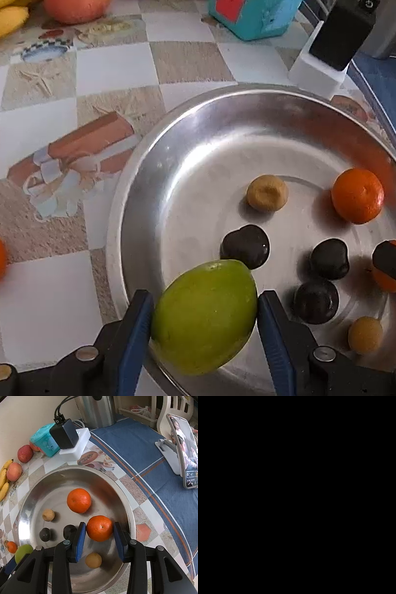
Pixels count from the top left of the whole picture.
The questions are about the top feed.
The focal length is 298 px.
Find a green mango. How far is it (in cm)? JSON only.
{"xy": [205, 316], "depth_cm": 10.3}
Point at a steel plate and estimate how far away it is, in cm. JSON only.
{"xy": [197, 149], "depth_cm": 19.2}
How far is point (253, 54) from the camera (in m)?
0.260
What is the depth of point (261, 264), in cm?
16.7
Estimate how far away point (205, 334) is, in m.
0.101
